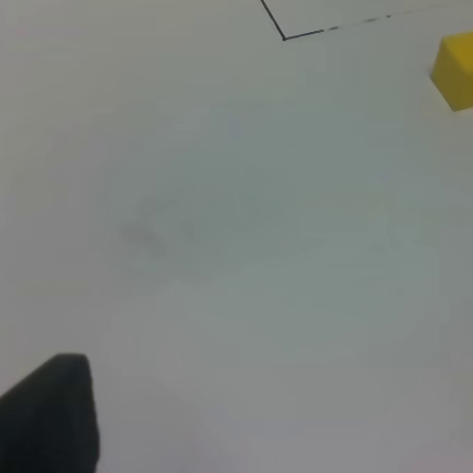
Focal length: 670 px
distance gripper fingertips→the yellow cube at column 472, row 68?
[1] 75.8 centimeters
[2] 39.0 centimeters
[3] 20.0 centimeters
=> [2]
